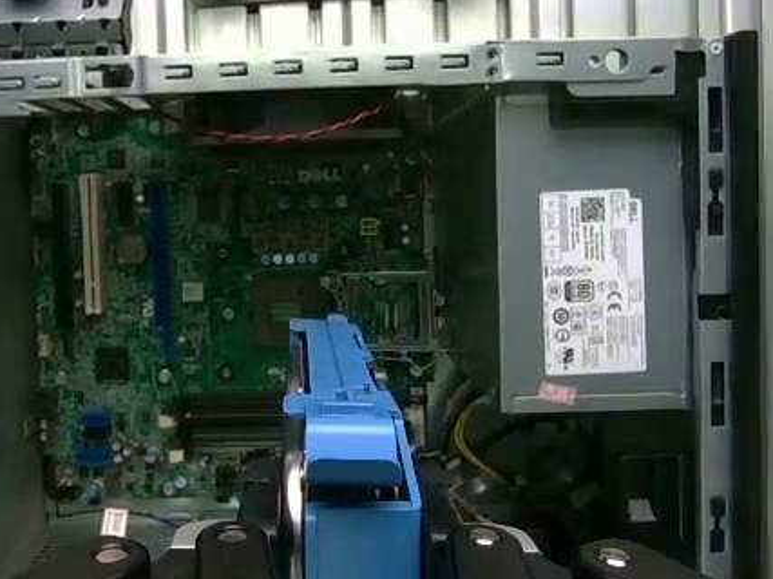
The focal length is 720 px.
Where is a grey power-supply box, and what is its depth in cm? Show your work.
Position in the image: (589, 274)
Edge pixels: (611, 129), (611, 409)
Apparent size = 409 − 129 = 280 px
Physical size ≈ 11.8 cm
Distance from the camera = focal length × physical size / apparent size = 720 × 11.8 / 280 = 30.3 cm
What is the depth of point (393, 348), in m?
0.428
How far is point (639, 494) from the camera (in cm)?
30.5
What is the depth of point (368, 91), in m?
0.291
